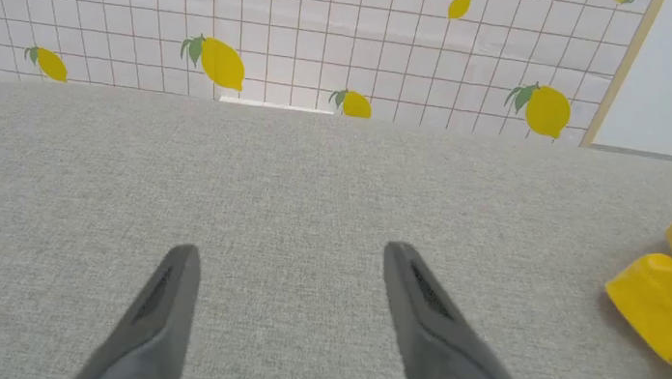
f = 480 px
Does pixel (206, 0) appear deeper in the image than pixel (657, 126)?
No.
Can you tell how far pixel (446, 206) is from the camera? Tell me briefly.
The image puts pixel (446, 206) at a depth of 28 cm.
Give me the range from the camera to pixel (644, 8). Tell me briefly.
The image puts pixel (644, 8) at a depth of 79 cm.
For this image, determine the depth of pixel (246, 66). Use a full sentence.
In this image, the depth of pixel (246, 66) is roughly 86 cm.
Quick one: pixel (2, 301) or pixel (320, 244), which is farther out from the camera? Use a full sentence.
Between pixel (320, 244) and pixel (2, 301), the greater distance from the camera belongs to pixel (320, 244).
